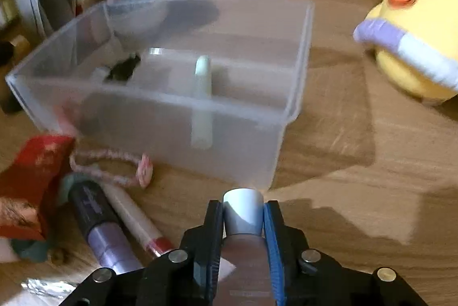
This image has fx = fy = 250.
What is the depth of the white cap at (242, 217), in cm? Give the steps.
True span ≈ 2.1 cm
Edge pixels: (242, 188), (243, 234)
Span in the image = √((243 - 242)² + (234 - 188)²) = 46 px
Depth = focal length · true span / span in the image = 250 · 2.1 / 46 = 11.4 cm
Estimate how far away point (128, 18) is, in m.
0.254
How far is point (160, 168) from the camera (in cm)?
17.9
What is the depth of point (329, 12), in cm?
29.8
